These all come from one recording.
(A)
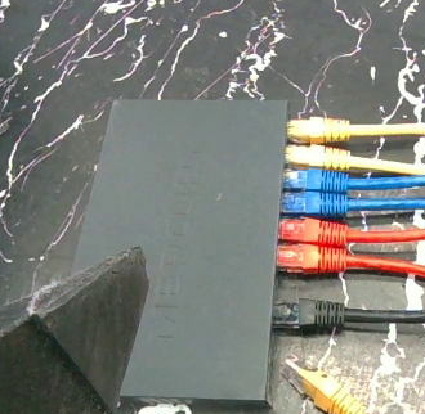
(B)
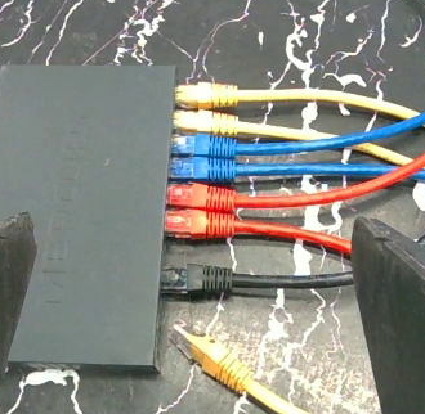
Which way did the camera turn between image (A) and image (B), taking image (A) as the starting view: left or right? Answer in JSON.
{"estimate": "right"}
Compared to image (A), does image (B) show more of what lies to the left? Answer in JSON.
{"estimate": "no"}
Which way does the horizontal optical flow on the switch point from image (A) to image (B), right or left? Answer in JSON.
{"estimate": "left"}
